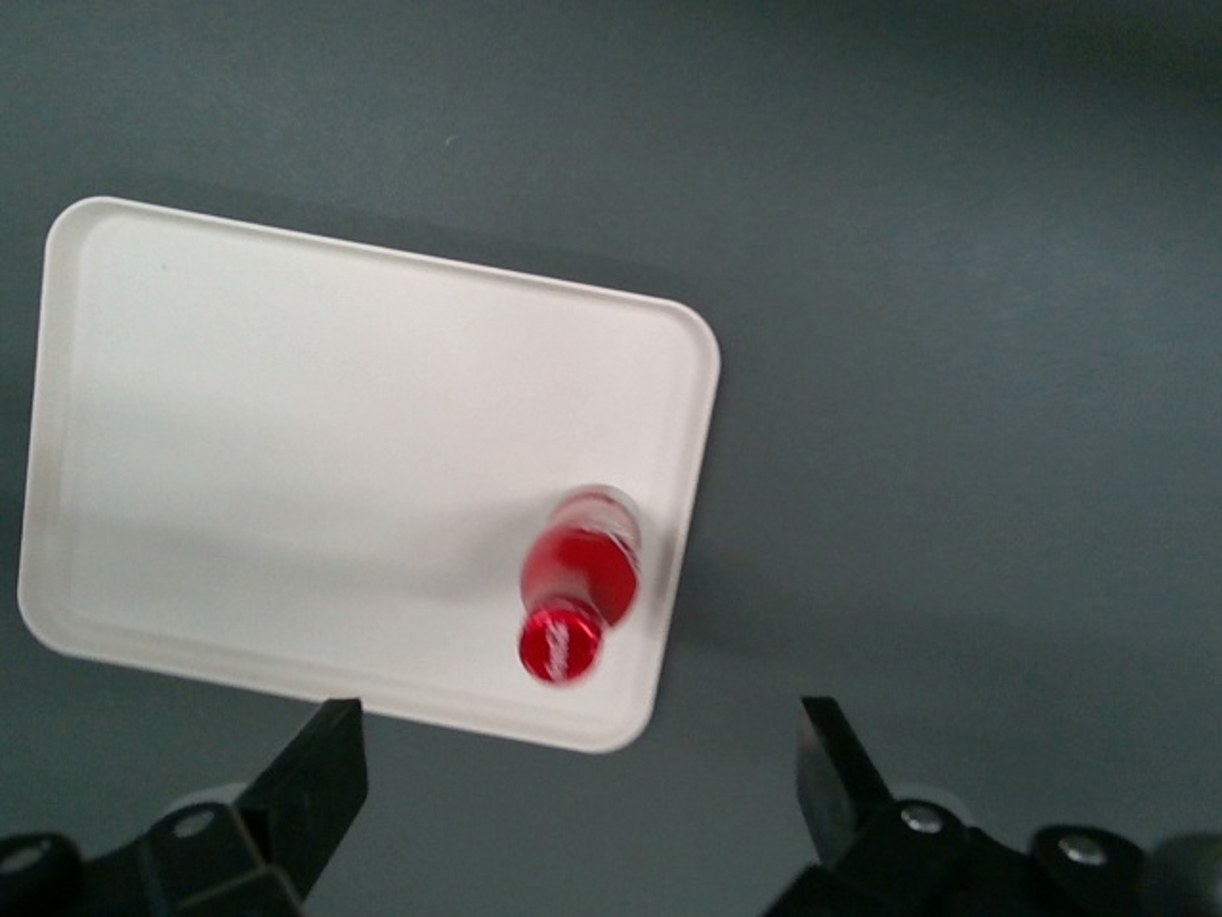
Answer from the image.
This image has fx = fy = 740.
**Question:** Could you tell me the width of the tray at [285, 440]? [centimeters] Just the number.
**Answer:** 27.0

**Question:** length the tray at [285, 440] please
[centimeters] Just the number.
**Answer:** 38.7

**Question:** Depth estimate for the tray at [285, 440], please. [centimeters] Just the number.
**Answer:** 42.6

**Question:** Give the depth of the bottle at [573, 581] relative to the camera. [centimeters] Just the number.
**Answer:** 28.4

